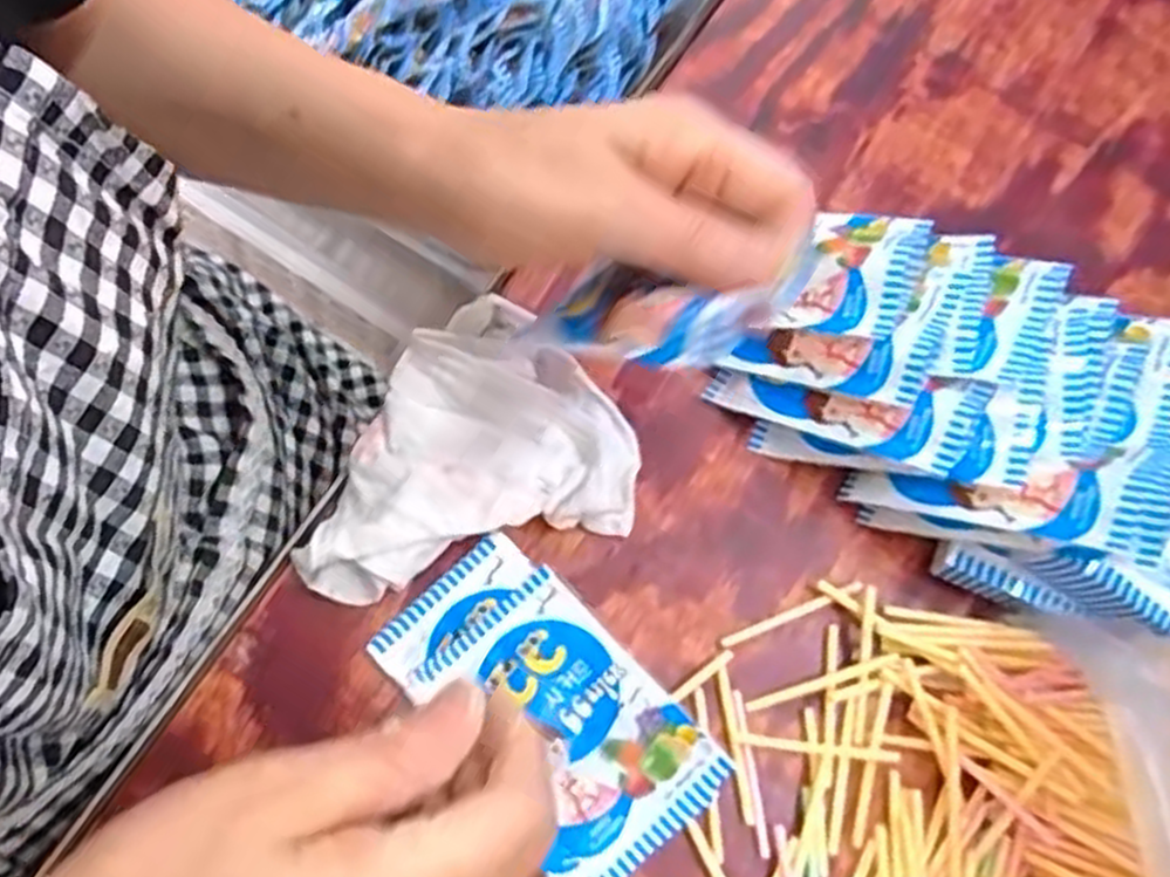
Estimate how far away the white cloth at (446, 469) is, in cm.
38.7
